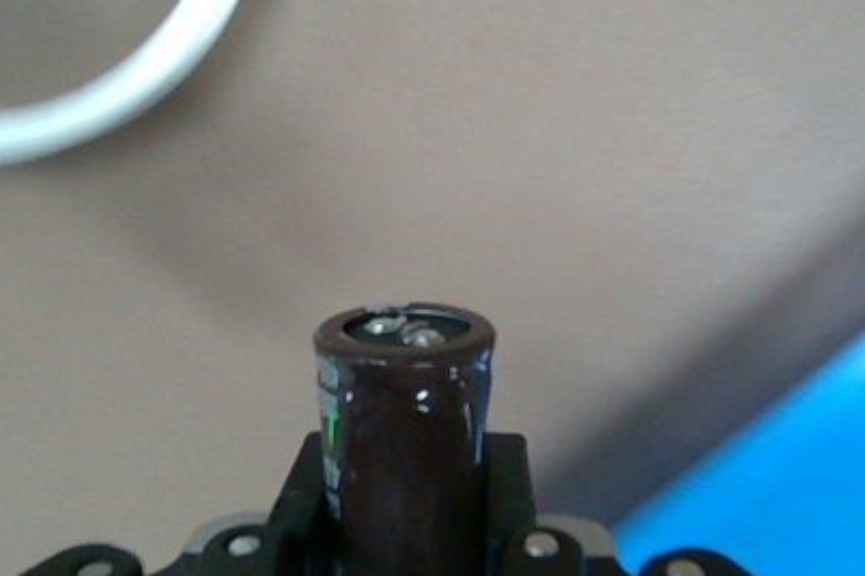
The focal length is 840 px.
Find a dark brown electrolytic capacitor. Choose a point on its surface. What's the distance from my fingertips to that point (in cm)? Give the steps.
Where the fingertips would meet: at (412, 511), depth ≈ 16.4 cm
Dark brown electrolytic capacitor: at (403, 368), depth ≈ 11.8 cm
Forward = object depth − fingertip depth = 11.8 − 16.4 = -4.6 cm
Right of the fingertips ≈ 0.2 cm
Down from the fingertips ≈ -3.8 cm
Total distance = √(forward² + right² + down²) = √((-4.6)² + 0.2² + (-3.8)²) = 6.0 cm
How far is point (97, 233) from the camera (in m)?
0.24
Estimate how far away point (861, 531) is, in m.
0.27
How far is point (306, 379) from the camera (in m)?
0.25
